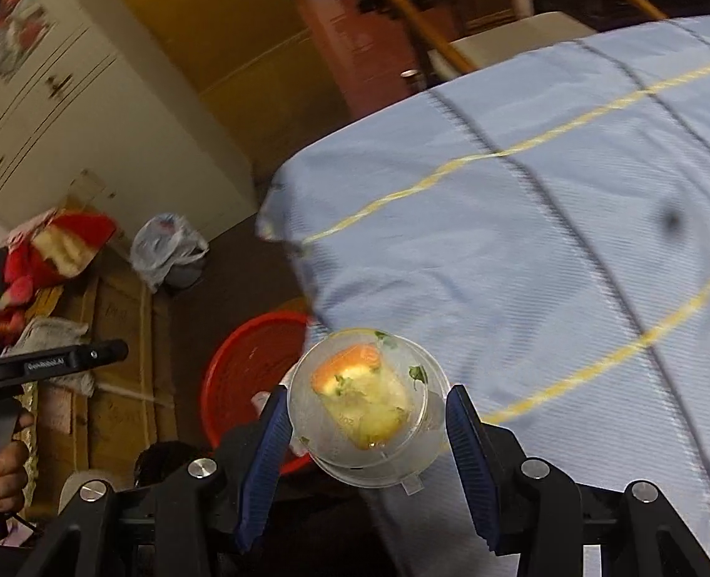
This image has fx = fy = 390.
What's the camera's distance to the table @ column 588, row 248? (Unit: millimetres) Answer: 190
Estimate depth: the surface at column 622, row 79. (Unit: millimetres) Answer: 233
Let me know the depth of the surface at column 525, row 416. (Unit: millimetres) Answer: 165
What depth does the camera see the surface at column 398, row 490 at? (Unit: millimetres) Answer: 166
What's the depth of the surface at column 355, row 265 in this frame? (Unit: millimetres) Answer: 229
